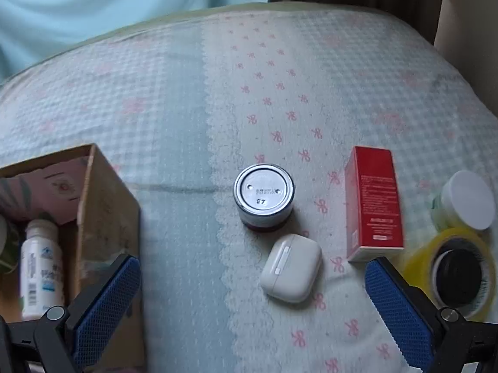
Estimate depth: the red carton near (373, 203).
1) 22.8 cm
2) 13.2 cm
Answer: 1
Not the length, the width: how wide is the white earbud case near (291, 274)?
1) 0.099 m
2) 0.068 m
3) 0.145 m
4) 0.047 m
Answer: 4
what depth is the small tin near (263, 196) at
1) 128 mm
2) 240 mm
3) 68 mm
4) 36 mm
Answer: 2
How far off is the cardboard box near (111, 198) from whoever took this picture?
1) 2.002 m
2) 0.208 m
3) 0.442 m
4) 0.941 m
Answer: 2
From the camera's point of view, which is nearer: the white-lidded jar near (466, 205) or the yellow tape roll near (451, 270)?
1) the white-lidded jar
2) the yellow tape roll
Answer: 2
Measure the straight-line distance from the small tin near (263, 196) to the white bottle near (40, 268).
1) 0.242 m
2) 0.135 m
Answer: 1
